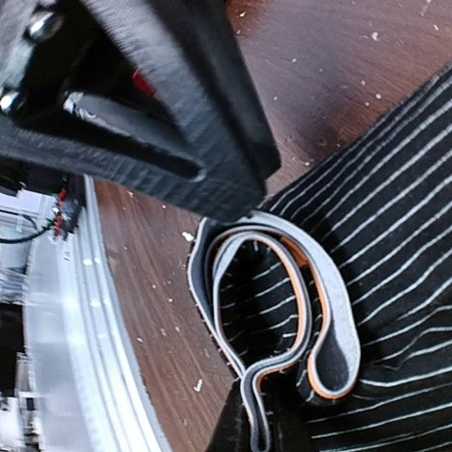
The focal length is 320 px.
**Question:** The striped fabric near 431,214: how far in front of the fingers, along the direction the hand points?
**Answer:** About 7 millimeters

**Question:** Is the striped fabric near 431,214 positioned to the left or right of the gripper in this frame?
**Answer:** Right

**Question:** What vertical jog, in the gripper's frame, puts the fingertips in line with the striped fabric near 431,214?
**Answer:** Up 59 millimeters

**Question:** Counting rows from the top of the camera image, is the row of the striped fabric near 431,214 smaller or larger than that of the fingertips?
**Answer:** Smaller

